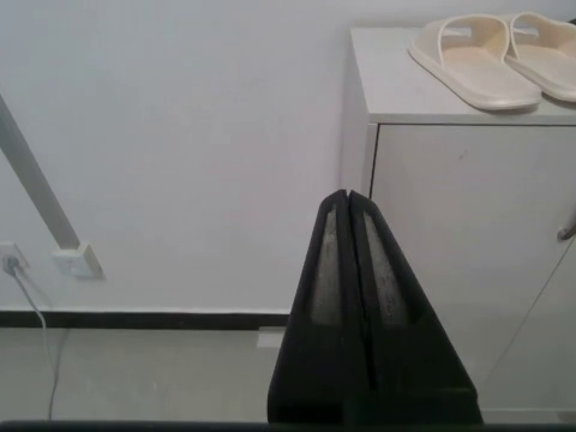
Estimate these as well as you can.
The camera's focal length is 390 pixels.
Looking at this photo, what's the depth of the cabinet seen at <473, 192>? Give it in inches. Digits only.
14.3
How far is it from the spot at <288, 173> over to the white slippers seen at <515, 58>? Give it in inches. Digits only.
15.1
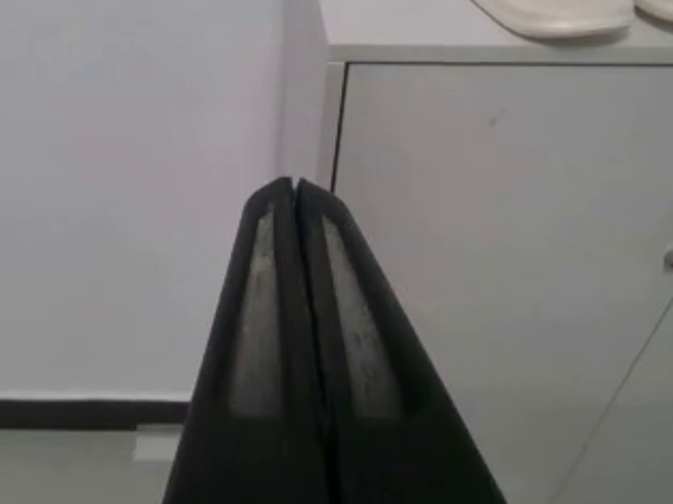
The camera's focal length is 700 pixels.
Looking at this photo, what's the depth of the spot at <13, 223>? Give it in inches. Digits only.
26.9
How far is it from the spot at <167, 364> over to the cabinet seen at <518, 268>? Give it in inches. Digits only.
21.6
